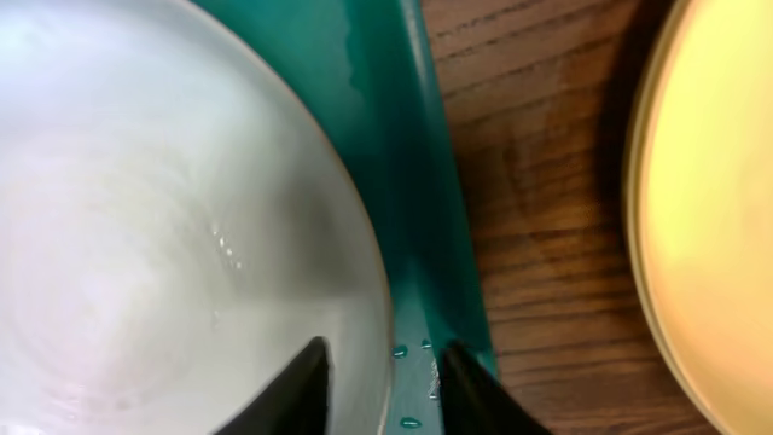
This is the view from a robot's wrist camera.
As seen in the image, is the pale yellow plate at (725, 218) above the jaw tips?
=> Yes.
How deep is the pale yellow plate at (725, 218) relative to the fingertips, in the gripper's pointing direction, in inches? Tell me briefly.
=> 0.8 inches in the pointing direction.
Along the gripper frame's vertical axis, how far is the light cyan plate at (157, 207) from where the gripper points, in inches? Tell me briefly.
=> Target offset 1.1 inches up.
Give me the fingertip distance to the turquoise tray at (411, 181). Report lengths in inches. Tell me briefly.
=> The gap is 1.8 inches.
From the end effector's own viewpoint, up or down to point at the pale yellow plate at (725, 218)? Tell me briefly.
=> Up in the wrist-cam view.
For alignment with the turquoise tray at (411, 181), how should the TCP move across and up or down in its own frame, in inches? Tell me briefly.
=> Go 0.3 inches right and 1.4 inches up.
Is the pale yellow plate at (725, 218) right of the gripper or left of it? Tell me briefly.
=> Right, that's it.
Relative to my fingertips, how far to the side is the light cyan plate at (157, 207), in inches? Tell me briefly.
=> 2.5 inches left or so.
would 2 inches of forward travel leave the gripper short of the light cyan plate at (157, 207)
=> No.
